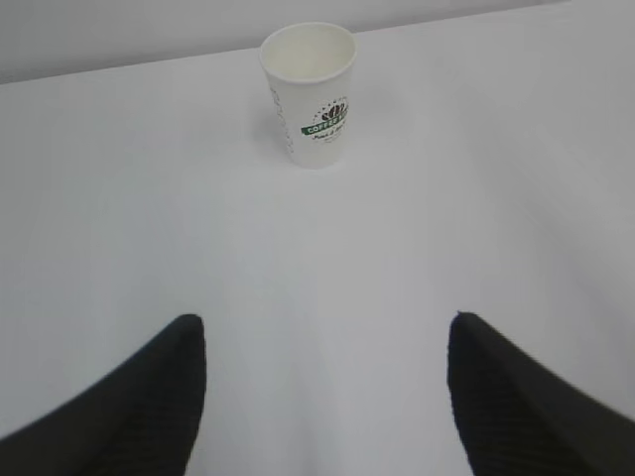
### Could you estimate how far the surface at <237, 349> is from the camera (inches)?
15.0 in.

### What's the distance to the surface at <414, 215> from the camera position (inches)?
18.0 in.

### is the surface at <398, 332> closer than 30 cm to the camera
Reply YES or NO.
NO.

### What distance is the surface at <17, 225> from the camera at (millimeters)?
469 mm.

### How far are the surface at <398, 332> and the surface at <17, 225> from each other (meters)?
0.369 m.

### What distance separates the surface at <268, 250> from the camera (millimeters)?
439 mm.

